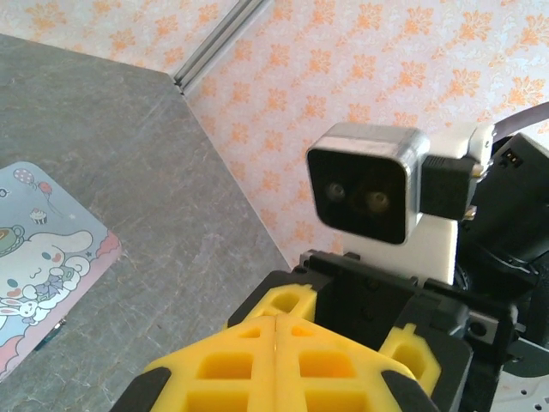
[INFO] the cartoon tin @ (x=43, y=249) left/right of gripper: Left.
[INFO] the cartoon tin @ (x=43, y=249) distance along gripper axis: 175 millimetres.
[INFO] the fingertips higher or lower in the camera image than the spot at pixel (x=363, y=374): Higher.
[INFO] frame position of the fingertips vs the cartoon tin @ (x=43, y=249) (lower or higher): Lower.
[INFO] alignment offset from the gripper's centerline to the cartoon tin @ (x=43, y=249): 203 millimetres left, 89 millimetres down.
